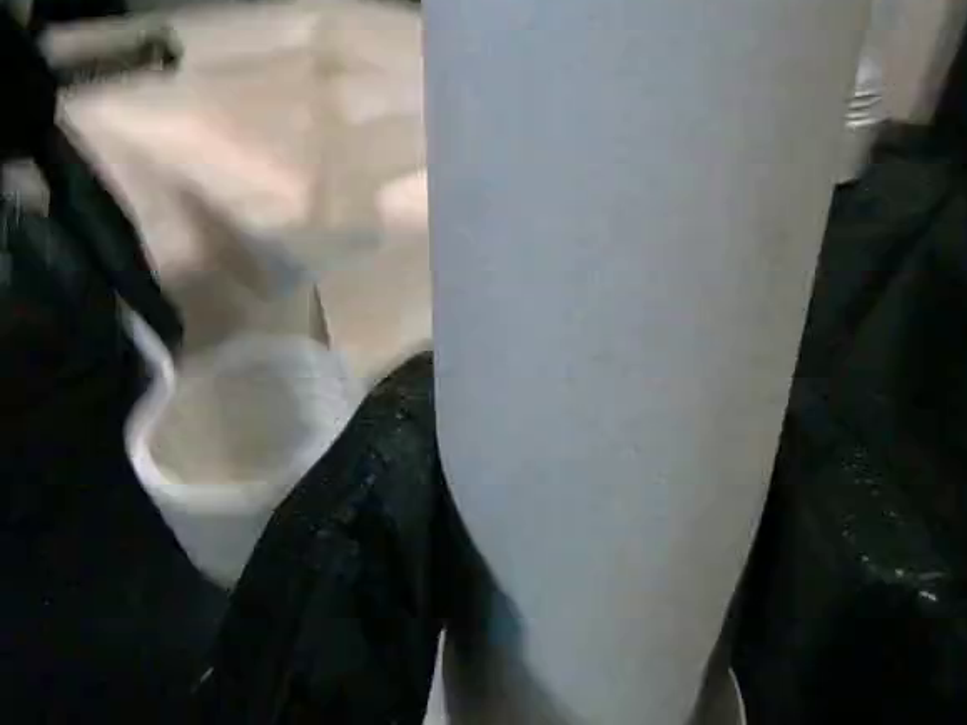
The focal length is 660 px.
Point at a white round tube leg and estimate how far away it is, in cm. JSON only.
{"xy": [640, 82], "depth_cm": 4.5}
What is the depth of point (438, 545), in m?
0.072
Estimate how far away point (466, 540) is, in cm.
6.9
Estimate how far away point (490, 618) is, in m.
0.071
